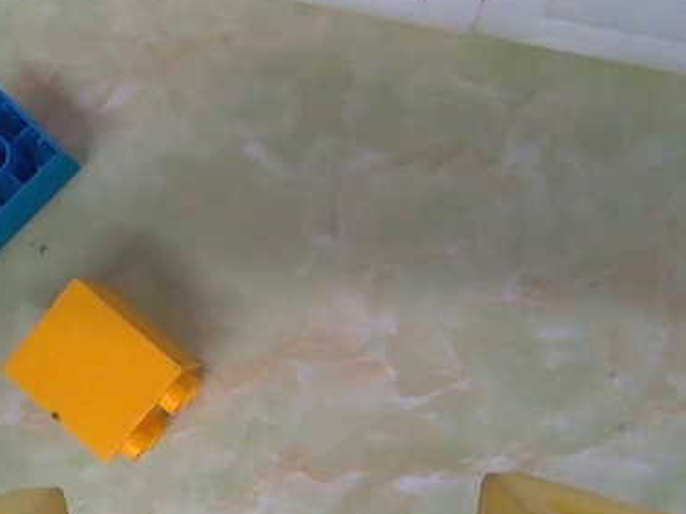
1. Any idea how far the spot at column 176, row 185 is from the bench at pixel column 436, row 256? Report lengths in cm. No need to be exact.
Around 8 cm, point to point.
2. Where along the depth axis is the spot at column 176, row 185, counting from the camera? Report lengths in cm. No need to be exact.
About 22 cm from the camera.
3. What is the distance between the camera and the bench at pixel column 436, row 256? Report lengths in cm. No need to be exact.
It's 22 cm away.
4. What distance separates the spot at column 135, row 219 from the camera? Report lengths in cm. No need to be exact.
Maybe 22 cm.
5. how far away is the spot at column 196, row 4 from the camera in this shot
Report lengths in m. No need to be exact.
0.22 m, roughly.
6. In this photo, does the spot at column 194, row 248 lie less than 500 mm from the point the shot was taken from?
Yes.
